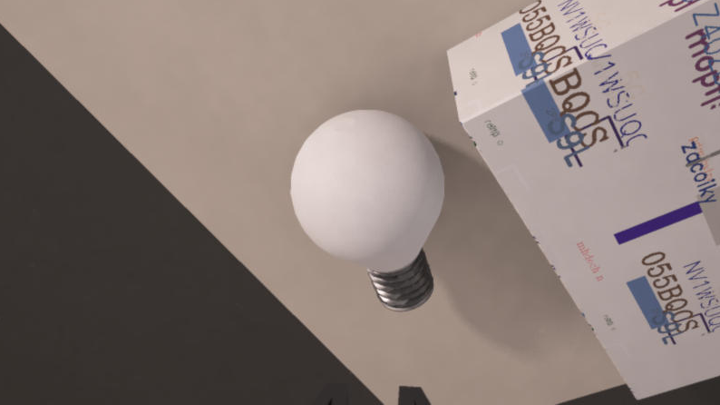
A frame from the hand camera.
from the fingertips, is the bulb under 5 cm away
No
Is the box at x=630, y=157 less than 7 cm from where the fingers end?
No
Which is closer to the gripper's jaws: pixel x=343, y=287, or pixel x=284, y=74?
Pixel x=284, y=74
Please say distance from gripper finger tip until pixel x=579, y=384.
26.7 cm
